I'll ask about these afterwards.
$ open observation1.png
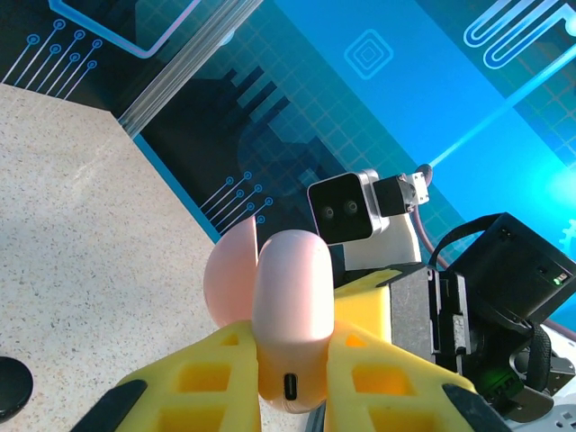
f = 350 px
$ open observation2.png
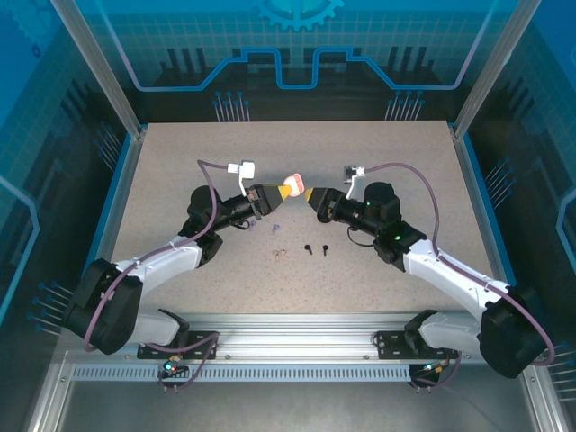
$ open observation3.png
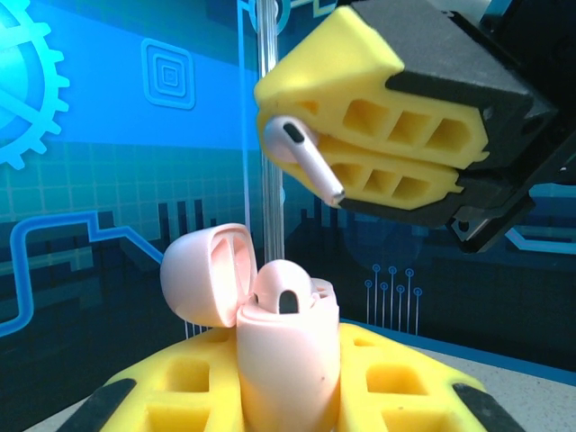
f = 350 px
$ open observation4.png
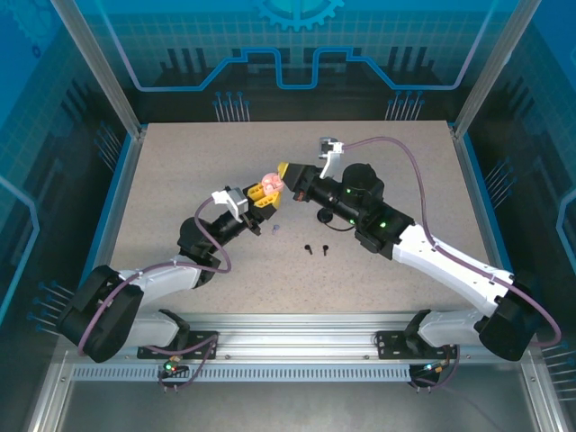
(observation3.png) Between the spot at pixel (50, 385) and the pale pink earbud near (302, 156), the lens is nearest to the pale pink earbud near (302, 156).
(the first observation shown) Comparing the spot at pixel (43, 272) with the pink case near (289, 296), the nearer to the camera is the pink case near (289, 296).
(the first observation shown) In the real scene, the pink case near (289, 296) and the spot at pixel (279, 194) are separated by 674 millimeters, point to point.
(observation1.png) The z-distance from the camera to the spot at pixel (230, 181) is 774 millimeters.
